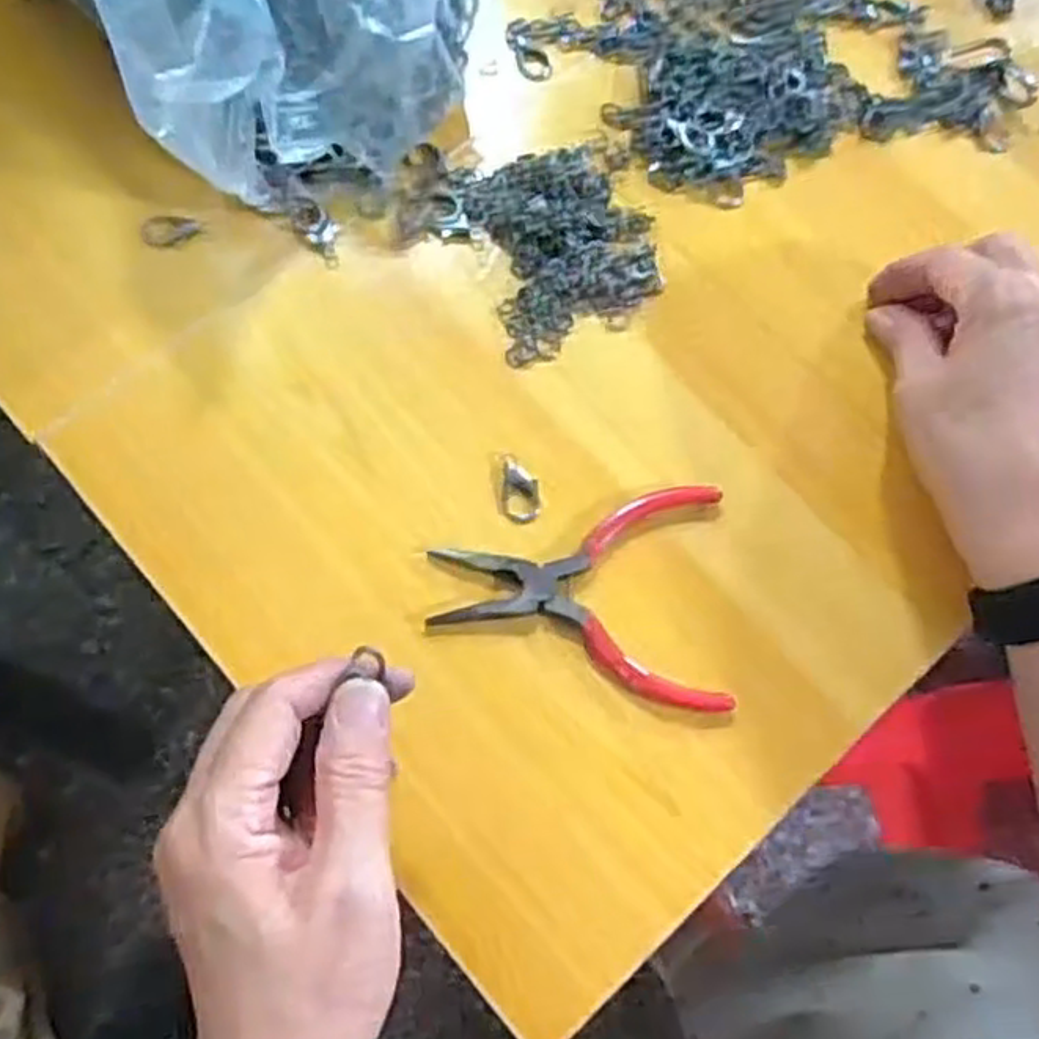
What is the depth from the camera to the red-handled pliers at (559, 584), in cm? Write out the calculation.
Edges: (427, 553), (734, 711)
Real size across the line of sight: about 13.1 cm
Size in the image = sqrt((734 - 427)^2 + (711 - 553)^2) = 345 px
Focal length: about 1010 px
Depth = focal length * real size / size in the image = 1010 * 13.1 / 345 = 38.4 cm
